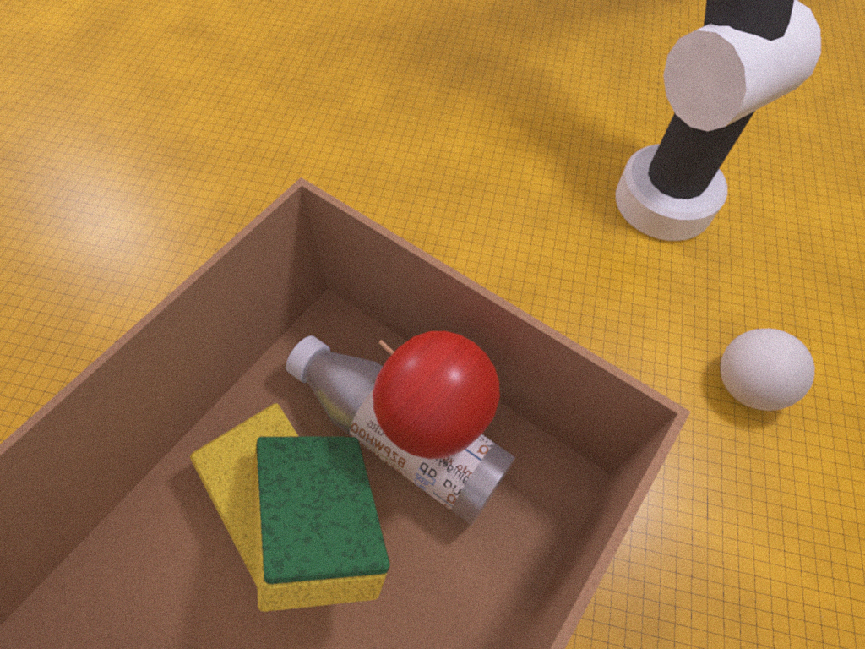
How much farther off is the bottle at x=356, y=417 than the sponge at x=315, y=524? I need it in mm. 63 millimetres
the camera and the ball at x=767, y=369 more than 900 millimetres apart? nope
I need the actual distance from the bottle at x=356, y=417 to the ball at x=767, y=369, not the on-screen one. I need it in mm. 268 millimetres
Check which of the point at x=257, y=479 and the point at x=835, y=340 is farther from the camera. the point at x=835, y=340
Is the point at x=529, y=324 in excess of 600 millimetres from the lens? nope
